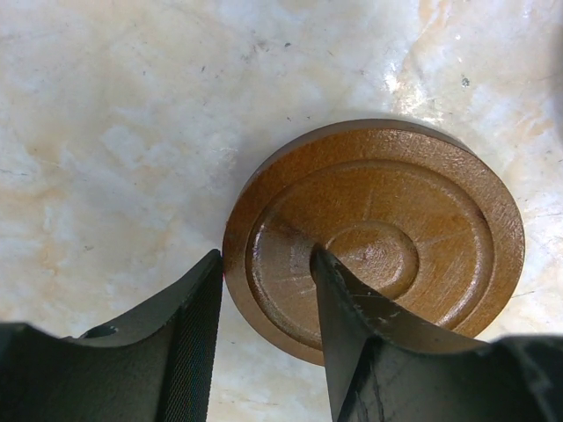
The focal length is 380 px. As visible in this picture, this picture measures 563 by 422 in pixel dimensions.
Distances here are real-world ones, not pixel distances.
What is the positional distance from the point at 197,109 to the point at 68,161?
58mm

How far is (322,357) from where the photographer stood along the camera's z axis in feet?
0.548

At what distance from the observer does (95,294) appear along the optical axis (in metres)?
0.177

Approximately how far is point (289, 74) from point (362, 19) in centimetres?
2.7

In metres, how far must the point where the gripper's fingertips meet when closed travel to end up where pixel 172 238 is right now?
0.042

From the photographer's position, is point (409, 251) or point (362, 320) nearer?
point (362, 320)

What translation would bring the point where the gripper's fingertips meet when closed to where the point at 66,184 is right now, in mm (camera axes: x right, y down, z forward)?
(-82, -30, 1)

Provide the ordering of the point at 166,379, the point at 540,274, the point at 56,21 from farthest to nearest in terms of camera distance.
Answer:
the point at 540,274, the point at 56,21, the point at 166,379

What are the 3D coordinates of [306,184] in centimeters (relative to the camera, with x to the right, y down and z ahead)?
(0.9, -0.9, 13.3)

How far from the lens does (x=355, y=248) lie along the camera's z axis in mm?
142

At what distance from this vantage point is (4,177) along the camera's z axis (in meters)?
0.152

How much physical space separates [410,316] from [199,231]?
3.72 inches

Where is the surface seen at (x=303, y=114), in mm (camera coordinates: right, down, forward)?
(8, -33, 129)

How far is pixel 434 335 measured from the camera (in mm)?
71

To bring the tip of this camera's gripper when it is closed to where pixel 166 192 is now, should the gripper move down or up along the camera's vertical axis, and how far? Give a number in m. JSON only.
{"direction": "up", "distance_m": 0.026}

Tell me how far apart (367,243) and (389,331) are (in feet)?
0.224

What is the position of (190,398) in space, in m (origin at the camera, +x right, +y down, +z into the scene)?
(-0.021, 0.043, 0.086)

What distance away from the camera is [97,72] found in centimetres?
12.9

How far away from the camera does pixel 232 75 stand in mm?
125

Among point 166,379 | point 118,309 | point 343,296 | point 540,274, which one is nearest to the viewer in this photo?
point 166,379

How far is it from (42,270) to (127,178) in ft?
0.233

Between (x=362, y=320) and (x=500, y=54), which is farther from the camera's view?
(x=500, y=54)

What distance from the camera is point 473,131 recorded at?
5.00 inches

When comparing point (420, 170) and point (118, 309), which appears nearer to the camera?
point (420, 170)

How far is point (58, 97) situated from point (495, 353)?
5.92 inches

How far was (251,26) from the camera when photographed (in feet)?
0.387

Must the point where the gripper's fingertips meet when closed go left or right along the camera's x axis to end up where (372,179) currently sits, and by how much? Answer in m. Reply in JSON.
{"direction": "right", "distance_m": 0.036}
